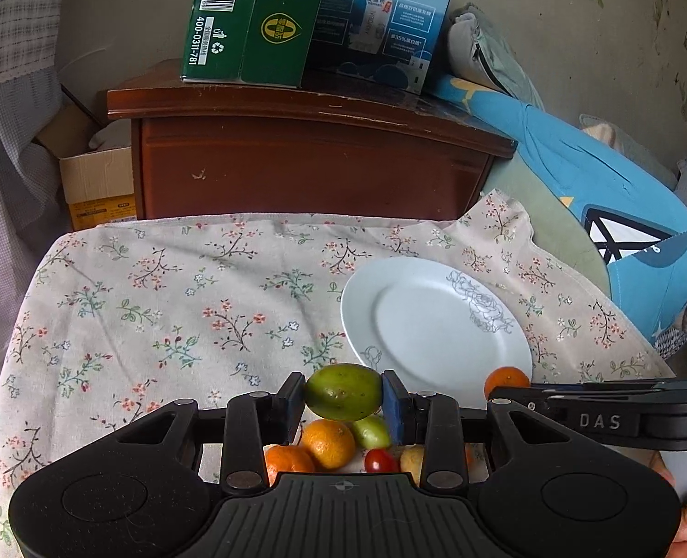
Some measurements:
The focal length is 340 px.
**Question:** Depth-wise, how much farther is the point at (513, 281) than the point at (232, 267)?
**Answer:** 0.111 meters

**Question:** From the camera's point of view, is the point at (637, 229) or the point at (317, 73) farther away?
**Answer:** The point at (317, 73)

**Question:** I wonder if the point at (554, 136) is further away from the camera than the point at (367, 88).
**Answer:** No

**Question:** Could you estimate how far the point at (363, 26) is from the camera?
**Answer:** 0.459 meters

